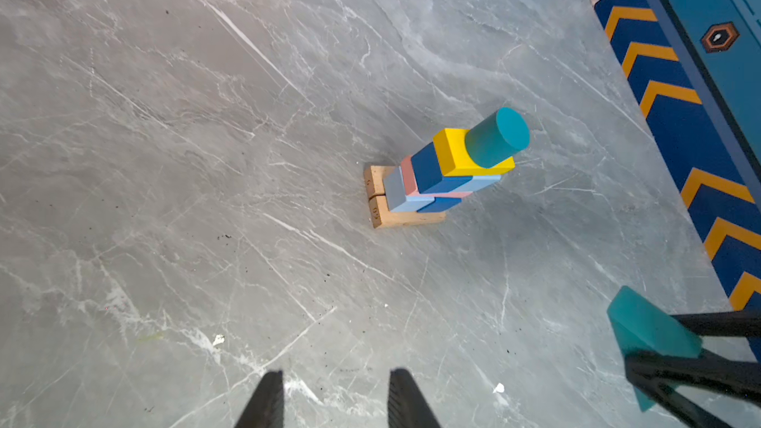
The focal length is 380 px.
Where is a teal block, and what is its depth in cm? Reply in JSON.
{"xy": [647, 329], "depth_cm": 19.8}
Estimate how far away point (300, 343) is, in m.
0.278
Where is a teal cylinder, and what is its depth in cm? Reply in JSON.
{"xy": [497, 137], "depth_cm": 24.8}
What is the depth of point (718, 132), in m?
0.614
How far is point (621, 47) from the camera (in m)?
0.743
